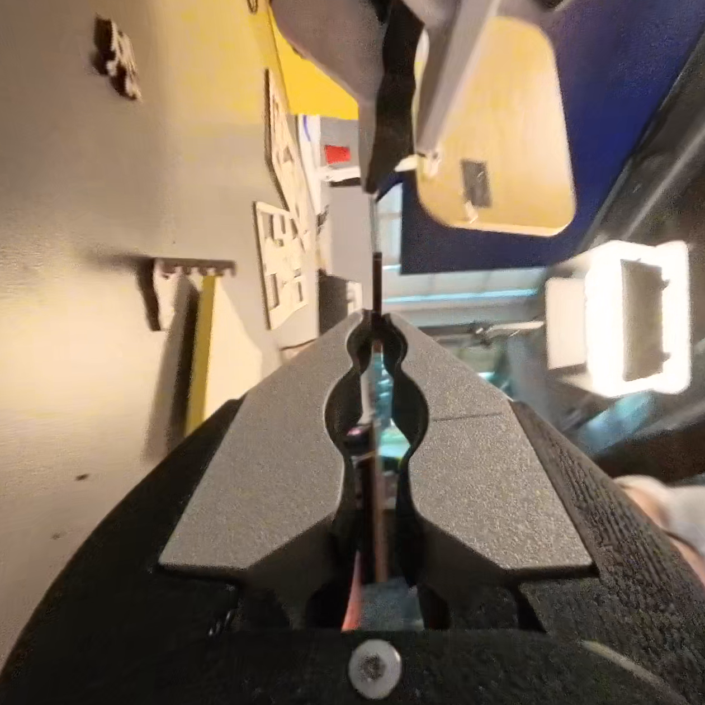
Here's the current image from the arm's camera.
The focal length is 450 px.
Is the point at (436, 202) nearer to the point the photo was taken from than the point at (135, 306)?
No
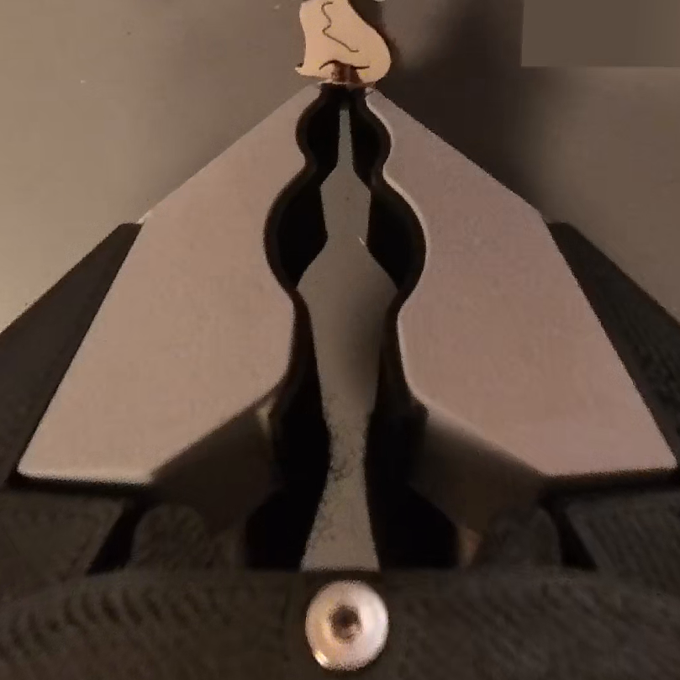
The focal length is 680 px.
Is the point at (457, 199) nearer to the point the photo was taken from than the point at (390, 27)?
Yes
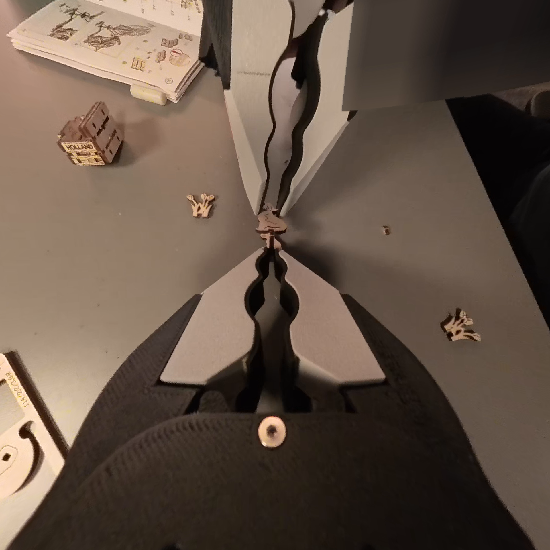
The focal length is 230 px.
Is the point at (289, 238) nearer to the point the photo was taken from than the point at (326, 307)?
No
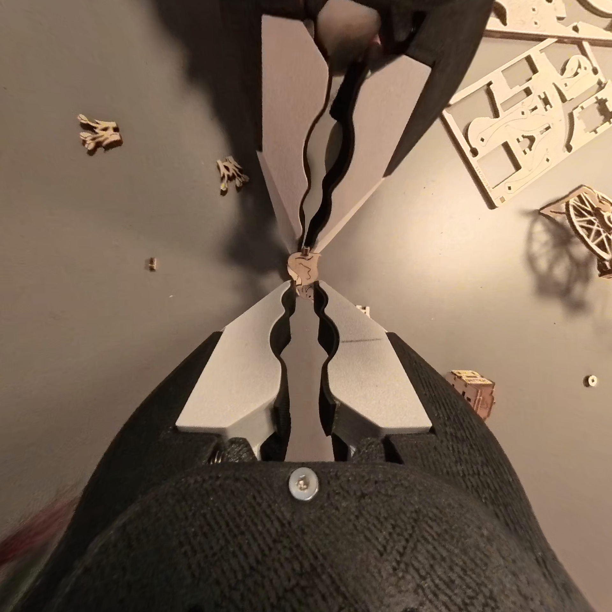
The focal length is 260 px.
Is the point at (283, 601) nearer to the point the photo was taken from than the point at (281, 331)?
Yes
